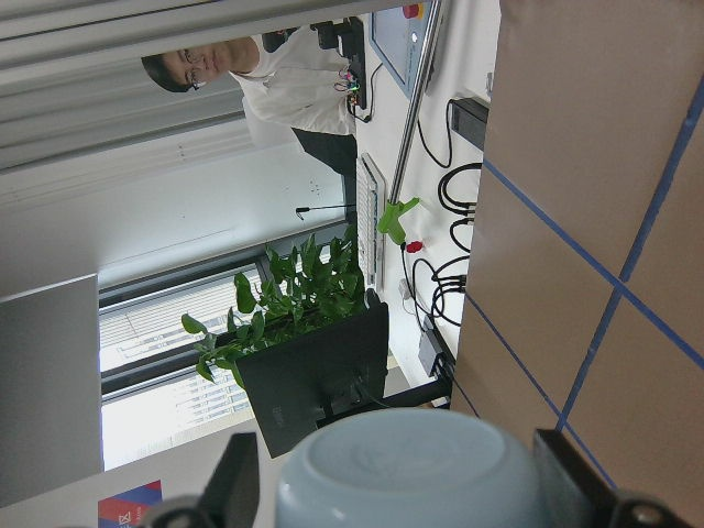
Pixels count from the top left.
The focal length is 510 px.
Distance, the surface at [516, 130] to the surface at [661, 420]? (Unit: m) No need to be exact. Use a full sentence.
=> The surface at [516, 130] and the surface at [661, 420] are 0.32 m apart.
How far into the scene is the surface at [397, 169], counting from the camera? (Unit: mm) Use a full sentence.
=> The z-distance from the camera to the surface at [397, 169] is 916 mm.
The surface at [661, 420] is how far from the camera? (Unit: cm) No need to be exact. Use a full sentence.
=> The z-distance from the camera to the surface at [661, 420] is 47 cm.
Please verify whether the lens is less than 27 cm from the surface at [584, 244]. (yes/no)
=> no
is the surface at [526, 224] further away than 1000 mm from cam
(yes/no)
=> no
